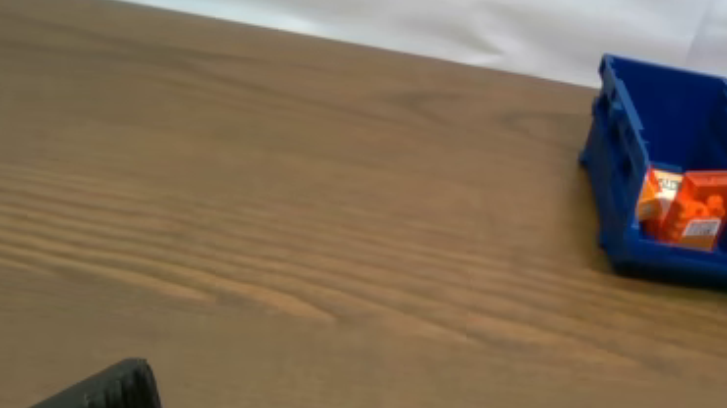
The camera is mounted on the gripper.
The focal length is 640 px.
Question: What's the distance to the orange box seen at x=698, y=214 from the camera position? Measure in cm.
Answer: Close to 38.0 cm.

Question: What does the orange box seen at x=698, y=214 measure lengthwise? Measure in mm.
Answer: I'd say 50 mm.

